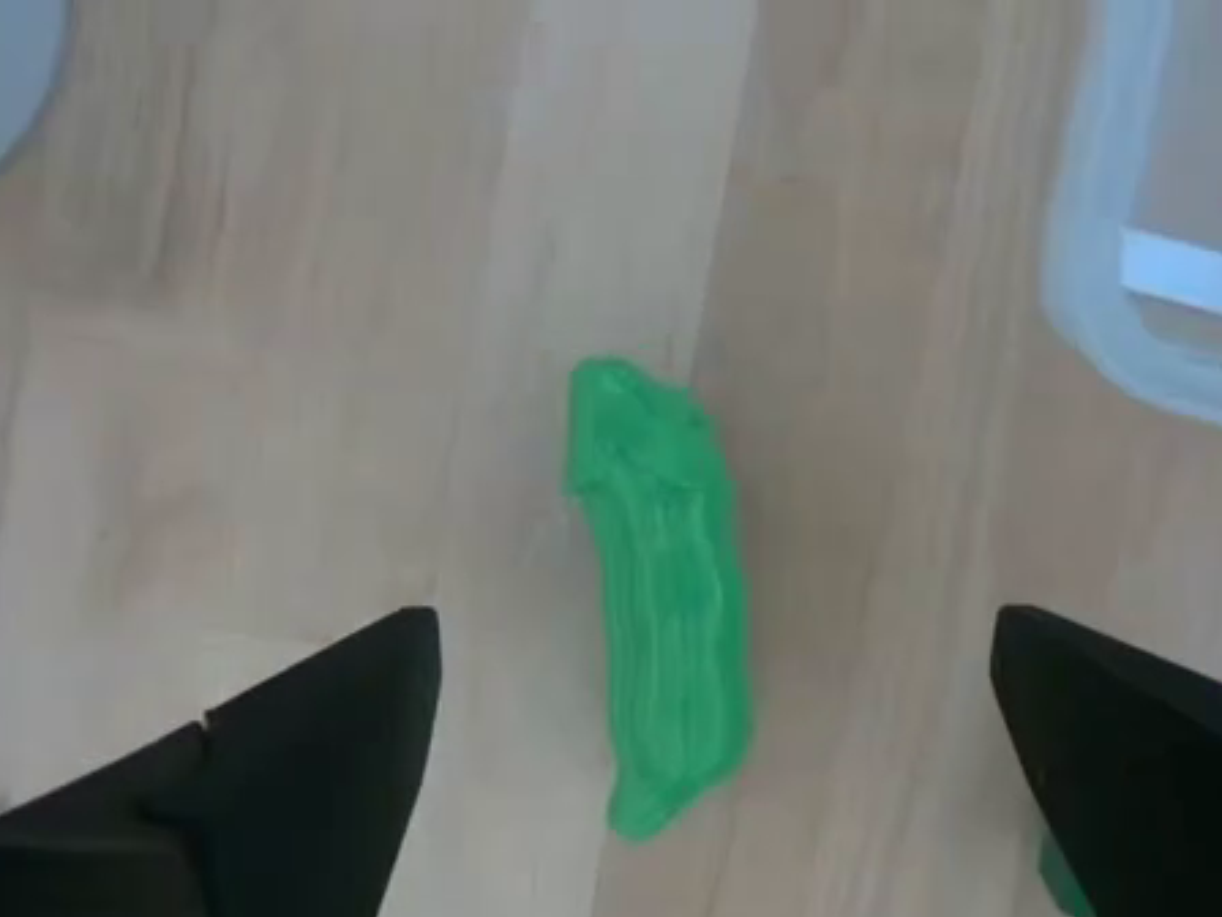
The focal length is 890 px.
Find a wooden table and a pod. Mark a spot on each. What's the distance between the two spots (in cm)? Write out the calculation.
Wooden table: pixel (257, 410), depth: about 18.7 cm
Pod: pixel (661, 593), depth: about 18.0 cm
Offset in the image plane: about 9.4 cm
Depth offset = 18.7 - 18.0 = 0.7 cm
Distance = sqrt(offset in the image plane^2 + depth offset^2) = sqrt(9.4^2 + 0.7^2) = 9.4 cm
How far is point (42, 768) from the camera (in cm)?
19.4
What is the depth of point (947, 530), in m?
0.191
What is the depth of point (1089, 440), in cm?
18.9
